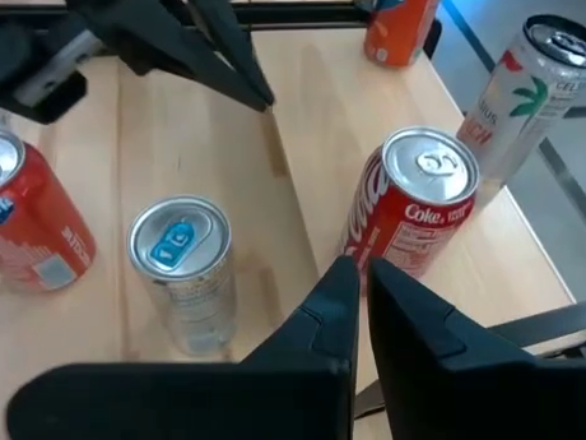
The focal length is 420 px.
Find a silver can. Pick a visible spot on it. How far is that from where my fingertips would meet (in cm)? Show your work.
Where the fingertips would meet: pixel (370, 276), depth ≈ 10.9 cm
Silver can: pixel (178, 235), depth ≈ 21.7 cm
Forward = object depth - fingertip depth = 21.7 - 10.9 = 10.8 cm
Right of the fingertips ≈ -9.0 cm
Down from the fingertips ≈ -0.3 cm
Straight-line distance = √(forward² + right² + down²) = √(10.8² + (-9.0)² + (-0.3)²) = 14.1 cm
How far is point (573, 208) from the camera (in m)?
1.569
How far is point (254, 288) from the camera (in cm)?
34.3
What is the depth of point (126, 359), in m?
0.299
